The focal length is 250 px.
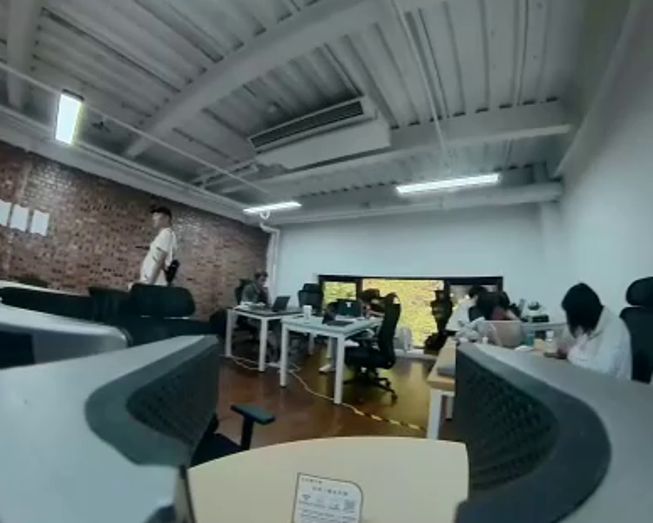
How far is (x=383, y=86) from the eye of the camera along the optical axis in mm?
1872

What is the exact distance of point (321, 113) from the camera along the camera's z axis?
1.996m

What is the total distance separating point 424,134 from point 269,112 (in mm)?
1615

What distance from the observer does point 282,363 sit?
268.4 cm

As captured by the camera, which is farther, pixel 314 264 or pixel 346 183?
pixel 314 264

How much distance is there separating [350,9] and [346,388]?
10.531 feet

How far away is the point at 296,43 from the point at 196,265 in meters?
3.956

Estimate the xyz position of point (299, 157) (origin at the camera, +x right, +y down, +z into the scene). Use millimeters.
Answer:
(-311, -1156, 2693)

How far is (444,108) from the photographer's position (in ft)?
6.720

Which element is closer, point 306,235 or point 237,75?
point 237,75

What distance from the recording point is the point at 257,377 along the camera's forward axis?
9.291 feet

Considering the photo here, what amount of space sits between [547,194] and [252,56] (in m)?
3.518

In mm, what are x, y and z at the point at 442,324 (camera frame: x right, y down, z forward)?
(1539, 877, 3240)

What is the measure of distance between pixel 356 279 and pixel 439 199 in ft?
6.953

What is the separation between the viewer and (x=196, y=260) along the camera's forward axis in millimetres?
4265

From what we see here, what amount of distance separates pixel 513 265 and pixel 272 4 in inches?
164.23

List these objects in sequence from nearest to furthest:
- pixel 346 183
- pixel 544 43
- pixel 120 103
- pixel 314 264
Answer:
pixel 544 43 < pixel 120 103 < pixel 346 183 < pixel 314 264

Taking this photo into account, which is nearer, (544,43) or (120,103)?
(544,43)

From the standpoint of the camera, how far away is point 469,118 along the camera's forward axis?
2045 mm

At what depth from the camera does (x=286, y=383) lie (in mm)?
2687

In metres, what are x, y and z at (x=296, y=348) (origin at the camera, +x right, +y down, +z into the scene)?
(-0.500, 1.441, 4.189)

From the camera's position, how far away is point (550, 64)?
122.4cm

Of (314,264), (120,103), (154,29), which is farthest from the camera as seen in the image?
(314,264)
